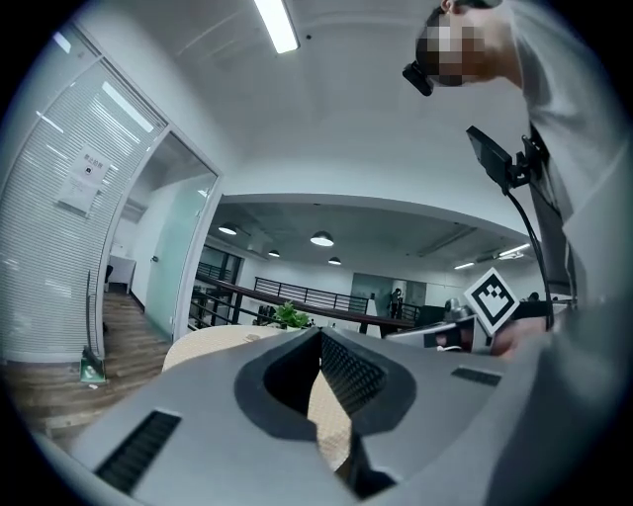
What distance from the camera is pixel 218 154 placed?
1.612 meters

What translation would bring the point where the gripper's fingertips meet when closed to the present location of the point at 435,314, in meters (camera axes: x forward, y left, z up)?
(0.621, -0.711, -0.322)

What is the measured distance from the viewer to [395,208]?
1523mm

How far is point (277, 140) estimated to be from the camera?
2.020 metres

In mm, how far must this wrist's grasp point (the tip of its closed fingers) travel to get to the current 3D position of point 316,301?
7608

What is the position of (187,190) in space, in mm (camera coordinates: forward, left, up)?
(1533, 1727, 840)

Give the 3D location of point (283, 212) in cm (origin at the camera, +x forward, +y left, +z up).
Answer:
(508.7, 118.9, 141.6)

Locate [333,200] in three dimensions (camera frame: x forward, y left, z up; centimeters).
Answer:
(164.2, -18.9, 60.5)

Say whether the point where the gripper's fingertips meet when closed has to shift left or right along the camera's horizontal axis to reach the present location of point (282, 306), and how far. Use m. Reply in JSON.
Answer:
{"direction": "left", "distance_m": 0.259}

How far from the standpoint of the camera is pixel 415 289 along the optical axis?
6.424 m

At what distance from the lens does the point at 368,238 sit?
599.6 centimetres

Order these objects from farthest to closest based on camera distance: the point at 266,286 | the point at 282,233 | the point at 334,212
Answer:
1. the point at 266,286
2. the point at 282,233
3. the point at 334,212

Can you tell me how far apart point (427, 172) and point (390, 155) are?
507 mm

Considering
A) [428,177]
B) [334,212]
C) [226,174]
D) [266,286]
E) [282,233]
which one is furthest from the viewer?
[266,286]

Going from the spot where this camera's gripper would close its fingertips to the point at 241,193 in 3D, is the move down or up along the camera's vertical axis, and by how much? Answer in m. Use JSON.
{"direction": "up", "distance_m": 0.875}

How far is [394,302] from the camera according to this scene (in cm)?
652.0

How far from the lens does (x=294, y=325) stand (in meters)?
1.002

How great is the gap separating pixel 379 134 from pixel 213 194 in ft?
7.988

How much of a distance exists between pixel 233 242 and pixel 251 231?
3.732 ft

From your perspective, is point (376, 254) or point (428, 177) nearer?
point (428, 177)

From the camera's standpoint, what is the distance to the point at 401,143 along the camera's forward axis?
1.589m

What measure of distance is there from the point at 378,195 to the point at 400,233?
4.297 metres

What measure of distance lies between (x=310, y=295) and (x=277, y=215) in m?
4.276

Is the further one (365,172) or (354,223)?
(354,223)

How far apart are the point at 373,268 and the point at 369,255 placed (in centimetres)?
64.3

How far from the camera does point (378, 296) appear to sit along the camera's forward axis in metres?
6.747

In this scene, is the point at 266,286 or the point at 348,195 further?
the point at 266,286
